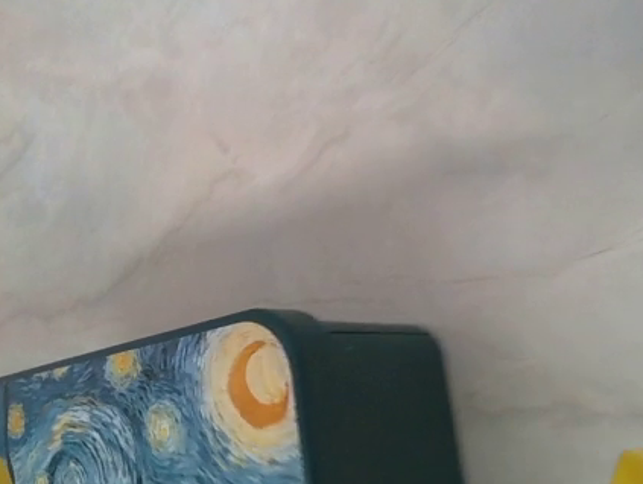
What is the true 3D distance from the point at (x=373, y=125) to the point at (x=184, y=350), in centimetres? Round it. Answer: 11 cm
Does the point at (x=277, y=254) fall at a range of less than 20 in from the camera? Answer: yes
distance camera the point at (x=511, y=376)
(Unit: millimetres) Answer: 178 mm
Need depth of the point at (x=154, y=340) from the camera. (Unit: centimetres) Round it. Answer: 16 cm
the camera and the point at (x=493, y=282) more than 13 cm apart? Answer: yes
